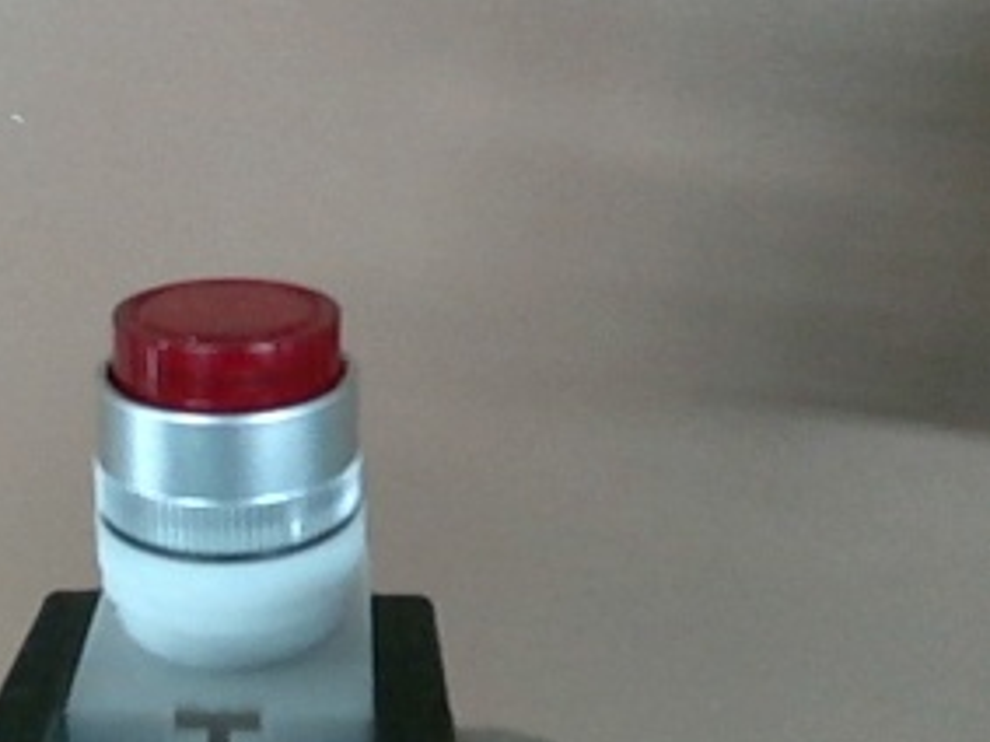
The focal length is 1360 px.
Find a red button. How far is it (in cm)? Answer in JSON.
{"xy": [204, 348], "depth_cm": 13.0}
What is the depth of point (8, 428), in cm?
38.1
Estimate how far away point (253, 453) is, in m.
0.13
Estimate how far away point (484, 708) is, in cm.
40.6
